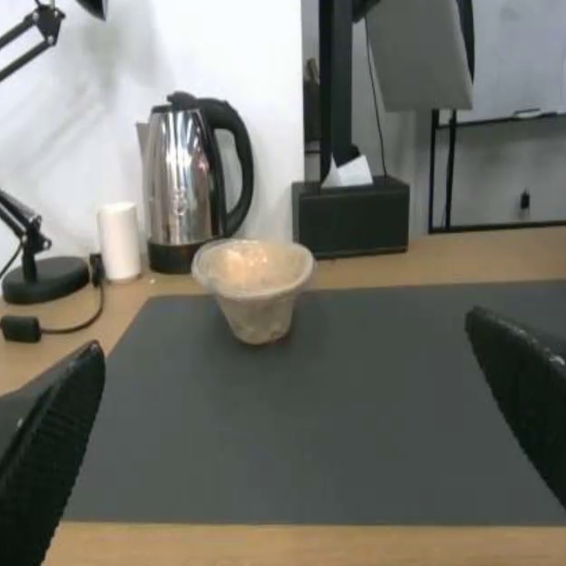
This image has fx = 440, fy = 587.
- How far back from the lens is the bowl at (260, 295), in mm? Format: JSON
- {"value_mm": 446}
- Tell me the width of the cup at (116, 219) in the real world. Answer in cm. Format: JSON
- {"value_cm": 6.4}
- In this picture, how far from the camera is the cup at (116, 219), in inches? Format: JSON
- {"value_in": 28.6}
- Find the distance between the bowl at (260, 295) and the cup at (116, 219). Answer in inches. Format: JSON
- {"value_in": 14.8}
